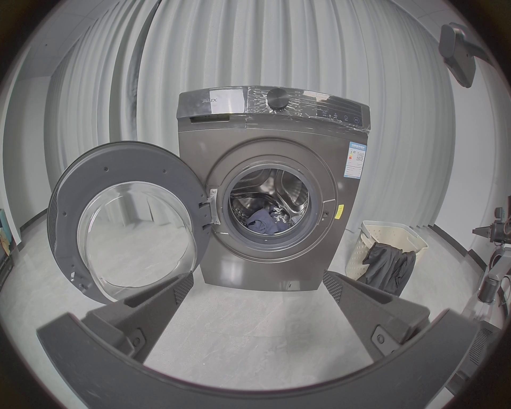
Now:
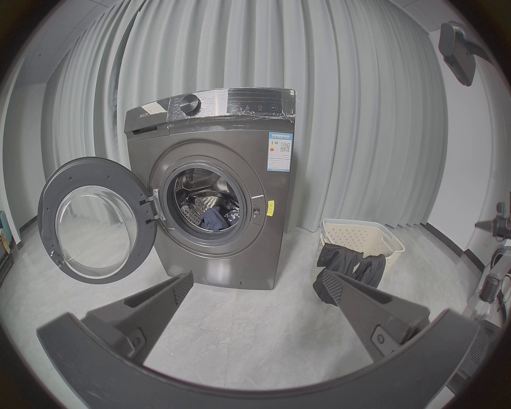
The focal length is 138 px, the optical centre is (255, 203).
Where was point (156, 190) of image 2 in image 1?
[214, 190]
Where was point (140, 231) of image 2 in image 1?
[196, 238]
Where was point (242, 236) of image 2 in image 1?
[305, 238]
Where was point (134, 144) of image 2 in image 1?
[192, 134]
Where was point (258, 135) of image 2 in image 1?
[340, 143]
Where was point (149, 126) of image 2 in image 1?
[219, 115]
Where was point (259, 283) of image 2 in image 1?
[306, 284]
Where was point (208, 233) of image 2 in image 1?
[263, 236]
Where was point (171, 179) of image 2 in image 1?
[238, 179]
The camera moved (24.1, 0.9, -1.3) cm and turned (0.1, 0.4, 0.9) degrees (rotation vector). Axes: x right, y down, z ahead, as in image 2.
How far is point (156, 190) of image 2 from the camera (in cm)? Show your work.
Match in image 1: (214, 190)
Lens distortion: too large to triangulate
Depth by eye ≈ 46.3 cm
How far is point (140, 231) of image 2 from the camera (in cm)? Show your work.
Match in image 1: (196, 238)
Lens distortion: too large to triangulate
Depth by eye ≈ 42.3 cm
